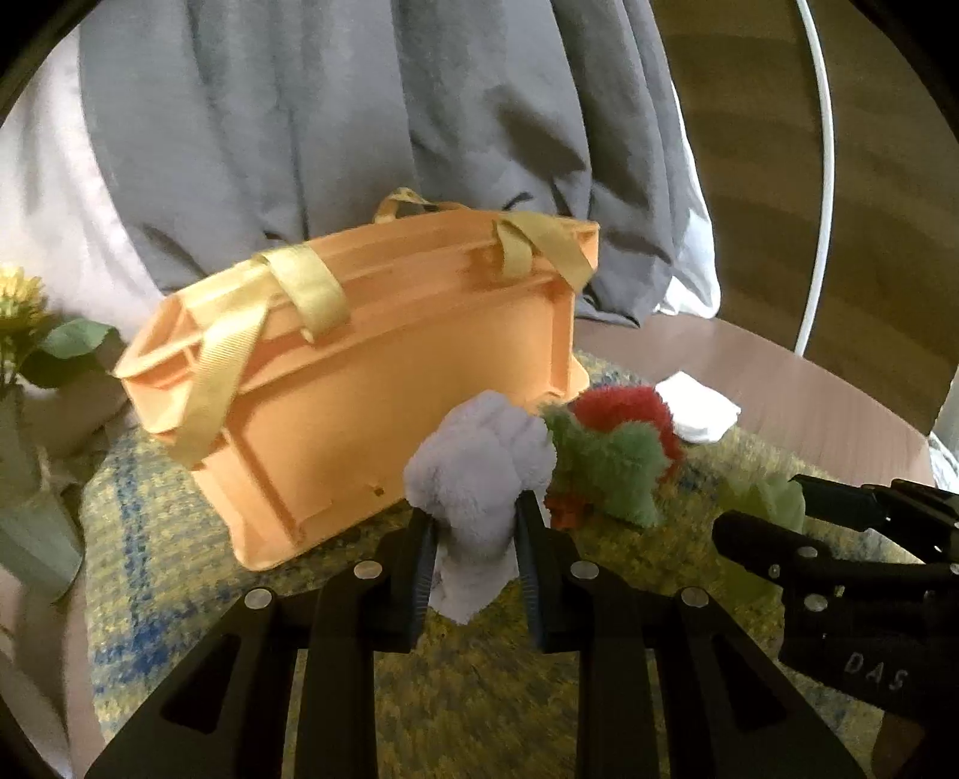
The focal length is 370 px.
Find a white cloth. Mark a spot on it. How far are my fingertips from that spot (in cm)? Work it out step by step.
Where the fingertips would meet: at (474, 504), depth ≈ 13.1 cm
White cloth: at (491, 450), depth ≈ 10.7 cm
Forward = object depth - fingertip depth = 10.7 - 13.1 = -2.4 cm
Right of the fingertips ≈ 0.5 cm
Down from the fingertips ≈ -2.2 cm
Total distance = sqrt(forward^2 + right^2 + down^2) = sqrt((-2.4)^2 + 0.5^2 + (-2.2)^2) = 3.3 cm
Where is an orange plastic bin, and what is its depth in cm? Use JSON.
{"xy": [324, 423], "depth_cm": 17.3}
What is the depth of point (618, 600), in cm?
6.2
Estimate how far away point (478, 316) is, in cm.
19.8
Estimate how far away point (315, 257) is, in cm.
12.9
